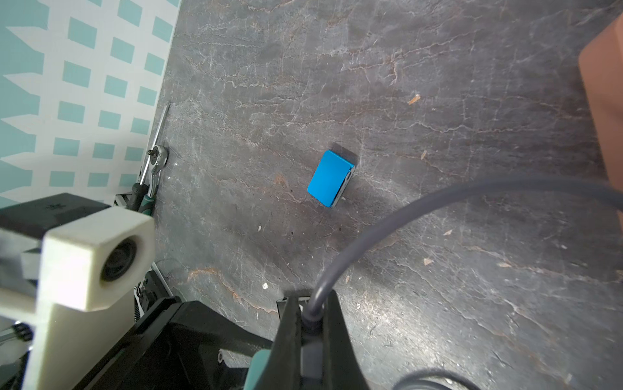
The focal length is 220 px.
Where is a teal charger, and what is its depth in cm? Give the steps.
Position in the image: (334, 171)
Opposite edges: (318, 200), (342, 157)
Apparent size = sqrt((342 - 318)^2 + (200 - 157)^2) = 49 px
Real size: about 4.1 cm
Distance from the camera = focal length * real size / apparent size = 220 * 4.1 / 49 = 18.4 cm
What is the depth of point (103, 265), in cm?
8.2
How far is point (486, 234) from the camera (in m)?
0.143
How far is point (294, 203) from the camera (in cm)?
22.5
